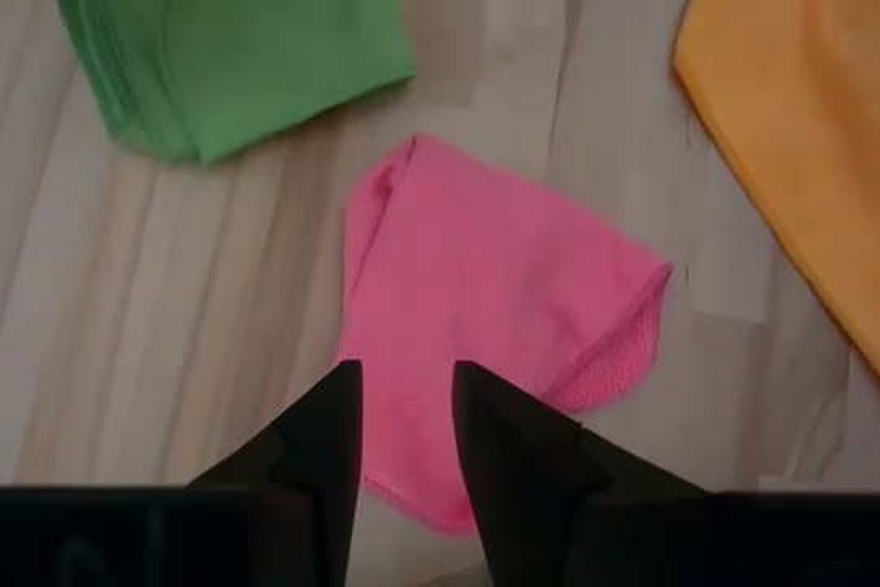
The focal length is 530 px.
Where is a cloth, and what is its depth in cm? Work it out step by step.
Location: (214, 72)
Edges: (90, 81), (393, 81)
Apparent span = 393 - 90 = 303 px
Real span ≈ 15.2 cm
Distance = focal length · real span / apparent span = 530 · 15.2 / 303 = 26.6 cm
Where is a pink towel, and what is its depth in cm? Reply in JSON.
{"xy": [497, 279], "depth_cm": 24.2}
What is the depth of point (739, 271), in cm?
28.7
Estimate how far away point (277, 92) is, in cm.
26.9
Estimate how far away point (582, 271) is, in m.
0.27
